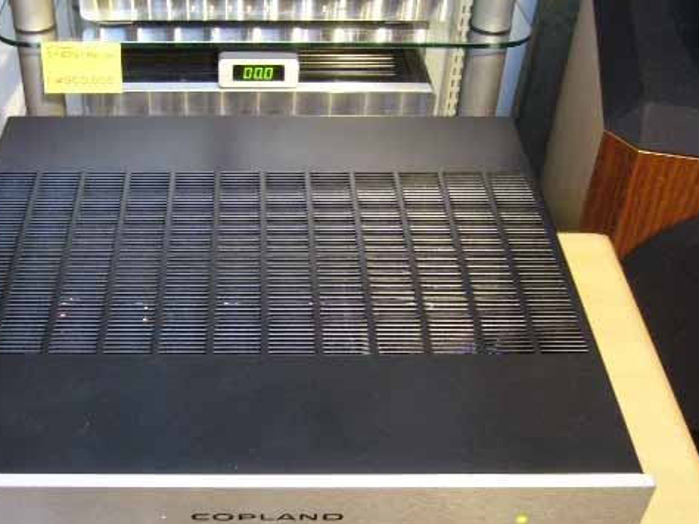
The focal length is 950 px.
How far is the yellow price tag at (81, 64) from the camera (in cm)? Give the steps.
Edge pixels: (41, 67), (122, 68)
Actual span ≈ 9.3 cm
Span in pixels = sqrt((122 - 41)^2 + (68 - 67)^2) = 81 px
Depth = focal length * actual span / span in pixels = 950 * 9.3 / 81 = 109.1 cm
